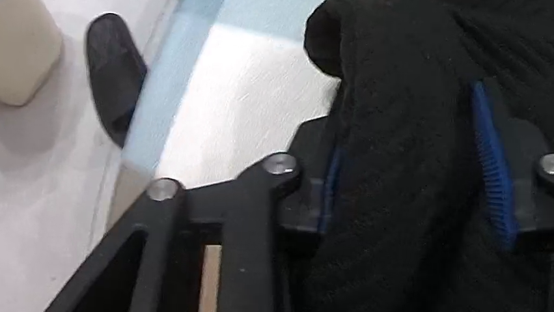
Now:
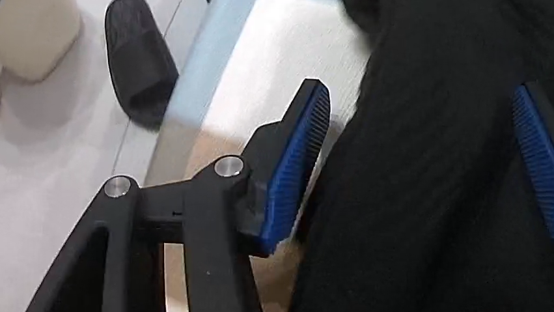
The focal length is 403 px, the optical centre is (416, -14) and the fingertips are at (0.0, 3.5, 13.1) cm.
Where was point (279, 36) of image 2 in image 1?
[233, 76]
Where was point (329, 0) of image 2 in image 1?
[285, 35]
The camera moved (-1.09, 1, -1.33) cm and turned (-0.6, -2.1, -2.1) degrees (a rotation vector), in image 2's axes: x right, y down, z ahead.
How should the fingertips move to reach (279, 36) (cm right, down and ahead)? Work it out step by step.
Same point in image 1: (233, 76)
Lens distortion: too large to triangulate
Estimated depth: about 15.6 cm
Right of the camera: about -5.6 cm
Down from the camera: about 2.0 cm
Offset = (right, down, depth) - fingertips = (-5.6, 2.0, 15.6) - (0.0, 3.5, 13.1) = (-5.6, -1.5, 2.5) cm
Between the fingers? no
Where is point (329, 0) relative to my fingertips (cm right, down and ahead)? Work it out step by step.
Same point in image 1: (285, 35)
Lens distortion: too large to triangulate
Estimated depth: about 17.0 cm
Right of the camera = (x - centre x) * depth / focal length = (329 - 416) * 17.0 / 403 = -3.7 cm
Down from the camera = (y - centre y) * depth / focal length = (0 - (-14)) * 17.0 / 403 = 0.6 cm
Offset = (right, down, depth) - fingertips = (-3.7, 0.6, 17.0) - (0.0, 3.5, 13.1) = (-3.7, -2.9, 3.9) cm
Between the fingers? no
